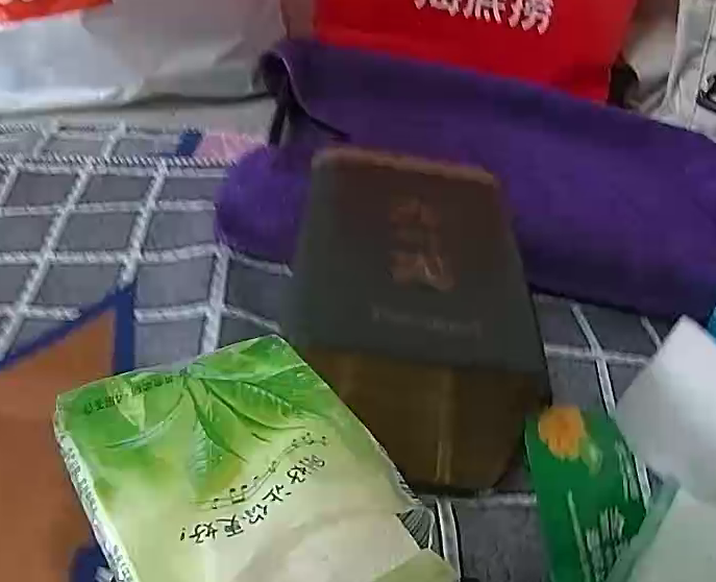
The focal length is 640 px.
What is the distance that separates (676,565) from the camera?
0.14m

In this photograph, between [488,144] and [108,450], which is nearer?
[108,450]

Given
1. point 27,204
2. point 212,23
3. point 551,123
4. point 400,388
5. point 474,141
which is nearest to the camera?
point 400,388

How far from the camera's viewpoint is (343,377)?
0.573ft

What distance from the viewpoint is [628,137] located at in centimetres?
45.4

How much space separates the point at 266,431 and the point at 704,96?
484 millimetres

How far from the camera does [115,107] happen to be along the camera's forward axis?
389 mm

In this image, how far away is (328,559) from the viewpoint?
96 millimetres

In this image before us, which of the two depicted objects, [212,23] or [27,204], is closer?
[27,204]

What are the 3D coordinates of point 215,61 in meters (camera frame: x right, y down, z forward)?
(-0.086, -0.151, 0.387)

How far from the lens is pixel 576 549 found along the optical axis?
0.16 meters

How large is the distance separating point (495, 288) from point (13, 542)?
0.560 feet

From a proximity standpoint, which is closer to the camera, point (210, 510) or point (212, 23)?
point (210, 510)

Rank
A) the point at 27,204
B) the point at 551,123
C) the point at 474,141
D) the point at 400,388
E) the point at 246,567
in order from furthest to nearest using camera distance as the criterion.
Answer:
the point at 551,123
the point at 474,141
the point at 27,204
the point at 400,388
the point at 246,567

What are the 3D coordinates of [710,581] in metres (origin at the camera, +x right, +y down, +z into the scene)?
(0.098, 0.071, 0.141)

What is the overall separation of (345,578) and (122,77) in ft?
1.18

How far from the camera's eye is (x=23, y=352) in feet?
0.74

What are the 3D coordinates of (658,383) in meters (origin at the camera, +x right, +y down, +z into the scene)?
(0.107, 0.028, 0.209)

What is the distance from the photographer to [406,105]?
1.437 ft

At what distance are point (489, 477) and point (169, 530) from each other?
0.13 meters

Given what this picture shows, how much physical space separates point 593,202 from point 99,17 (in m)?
0.31

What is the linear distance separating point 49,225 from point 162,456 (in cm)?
22.6

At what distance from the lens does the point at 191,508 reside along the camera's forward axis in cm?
10.1
